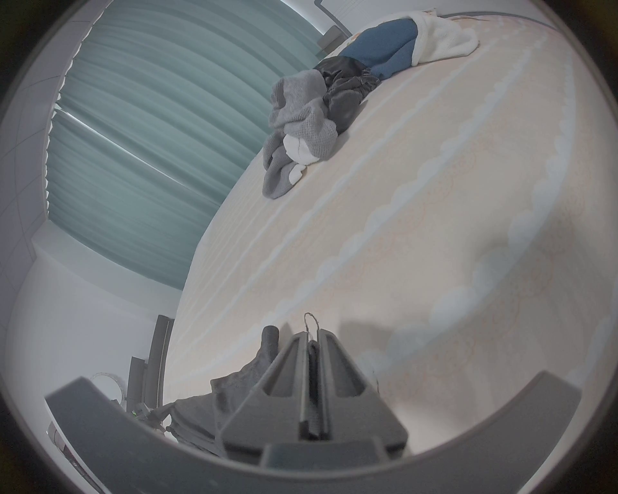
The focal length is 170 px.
pixel (209,179) distance to camera ... 129.9 cm
3D distance between pixel (188,308) and pixel (350,95) ... 80.6 cm
pixel (188,308) distance from viewpoint ... 54.8 cm
